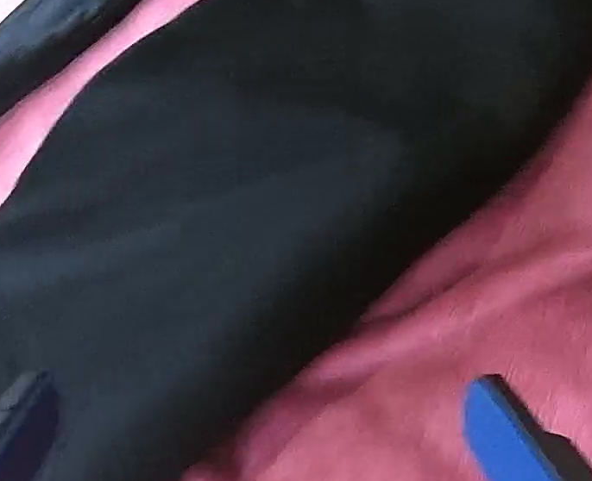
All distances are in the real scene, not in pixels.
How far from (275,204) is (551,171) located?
0.293 feet

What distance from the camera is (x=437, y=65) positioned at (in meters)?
0.167

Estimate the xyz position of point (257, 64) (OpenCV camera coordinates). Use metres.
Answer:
(-0.015, -0.069, 0.198)

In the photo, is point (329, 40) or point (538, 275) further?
point (329, 40)

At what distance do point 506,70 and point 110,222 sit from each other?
15.6cm

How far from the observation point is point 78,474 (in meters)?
0.162

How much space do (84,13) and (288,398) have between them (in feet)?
0.909

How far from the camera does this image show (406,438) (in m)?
0.141

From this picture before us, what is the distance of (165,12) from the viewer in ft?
0.931

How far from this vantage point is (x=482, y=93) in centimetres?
15.7

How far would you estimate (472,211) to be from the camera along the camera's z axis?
0.156 meters

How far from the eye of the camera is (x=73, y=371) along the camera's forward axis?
17.9 centimetres

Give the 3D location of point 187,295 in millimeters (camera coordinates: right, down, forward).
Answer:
(-35, 18, 171)

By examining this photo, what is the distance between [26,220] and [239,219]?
0.118m

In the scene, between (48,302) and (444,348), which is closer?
(444,348)

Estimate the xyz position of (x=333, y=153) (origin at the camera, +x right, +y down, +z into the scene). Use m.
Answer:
(0.012, -0.028, 0.168)

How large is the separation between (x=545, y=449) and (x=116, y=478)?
138 mm

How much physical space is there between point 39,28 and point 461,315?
1.062ft

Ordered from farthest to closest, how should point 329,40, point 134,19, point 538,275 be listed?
point 134,19
point 329,40
point 538,275

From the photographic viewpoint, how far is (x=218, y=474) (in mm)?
161

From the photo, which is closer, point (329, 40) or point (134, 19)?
point (329, 40)

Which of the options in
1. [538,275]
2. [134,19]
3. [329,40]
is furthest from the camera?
[134,19]

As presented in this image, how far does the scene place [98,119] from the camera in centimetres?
22.4
